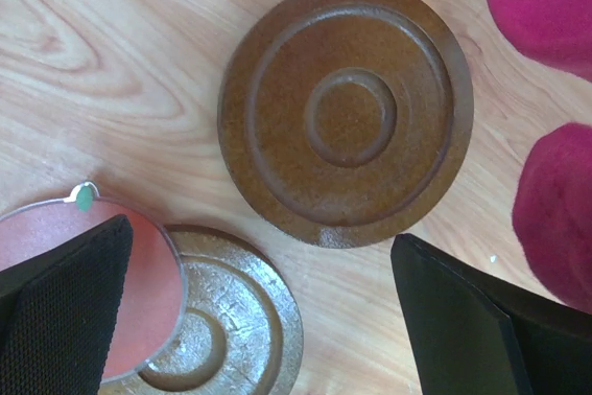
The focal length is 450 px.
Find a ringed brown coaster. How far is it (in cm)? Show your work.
Pixel: (345, 111)
Edge pixels: (253, 207), (441, 19)
Apparent size = sqrt((441 - 253)^2 + (207 - 19)^2) = 266 px
Real size: about 11.0 cm
Depth = focal length * real size / apparent size = 450 * 11.0 / 266 = 18.6 cm
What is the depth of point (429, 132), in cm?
19.6
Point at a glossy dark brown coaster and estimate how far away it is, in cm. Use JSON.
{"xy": [216, 384], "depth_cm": 20.3}
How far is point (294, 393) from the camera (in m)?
0.220
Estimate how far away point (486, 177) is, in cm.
21.5
